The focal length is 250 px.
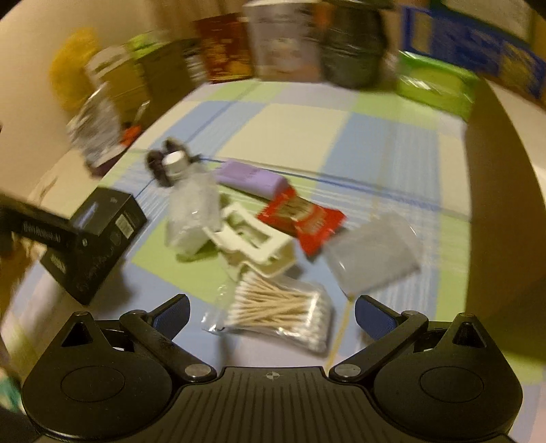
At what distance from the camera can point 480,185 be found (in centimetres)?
19.3

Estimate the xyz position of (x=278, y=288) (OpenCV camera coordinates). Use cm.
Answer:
(0.6, 3.7, 18.1)

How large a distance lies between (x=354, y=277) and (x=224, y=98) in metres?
0.430

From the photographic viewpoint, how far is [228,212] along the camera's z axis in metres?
0.229

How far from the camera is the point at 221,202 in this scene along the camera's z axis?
0.909ft

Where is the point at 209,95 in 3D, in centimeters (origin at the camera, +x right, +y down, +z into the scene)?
(-12.9, -29.9, 47.1)

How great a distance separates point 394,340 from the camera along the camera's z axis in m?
0.069

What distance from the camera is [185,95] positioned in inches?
46.47

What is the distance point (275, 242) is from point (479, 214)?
19.6cm

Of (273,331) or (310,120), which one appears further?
(310,120)

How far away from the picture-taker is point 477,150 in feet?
0.706

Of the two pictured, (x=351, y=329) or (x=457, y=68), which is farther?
(x=457, y=68)

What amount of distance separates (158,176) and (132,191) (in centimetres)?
5.5

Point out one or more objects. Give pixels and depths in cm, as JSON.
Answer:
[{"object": "frosted plastic case", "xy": [372, 259], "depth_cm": 18.7}, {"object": "cream hair clip", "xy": [253, 242], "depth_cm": 20.5}, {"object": "checked tablecloth", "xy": [375, 143], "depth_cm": 30.5}, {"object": "red packet", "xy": [304, 218], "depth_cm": 21.9}]

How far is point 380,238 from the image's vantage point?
19.7cm

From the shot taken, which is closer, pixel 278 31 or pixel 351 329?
pixel 351 329

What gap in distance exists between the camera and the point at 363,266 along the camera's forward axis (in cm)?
18.4

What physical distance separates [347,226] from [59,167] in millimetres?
1532
